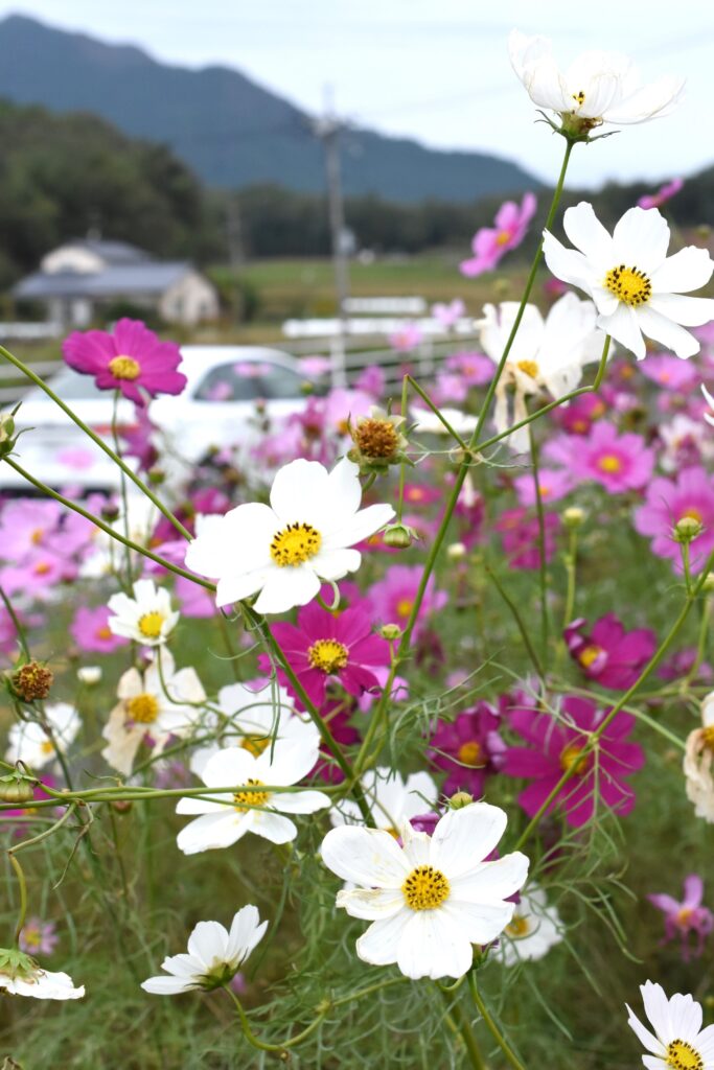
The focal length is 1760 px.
[request] Checking: how far is the white cosmos flower seen at (286,537) from my camera right now? Answer in a sentence.
[reply] The depth is 0.676 m.
[request] distance camera the surface at (559,113)
Tell me briefly.
[reply] 0.680 m from the camera.
[request] Tell me the distance from the viewpoint to the white petal seen at (365,857). Tell me briefly.
[reply] Somewhere near 0.672 m.
[request] Find the depth of the surface at (346,838). Answer in a sentence.
[reply] The surface at (346,838) sits about 0.672 m away.
[request] How far does the surface at (318,417) lie from the point of view of this shot? Tell me briefly.
[reply] Approximately 0.802 m.
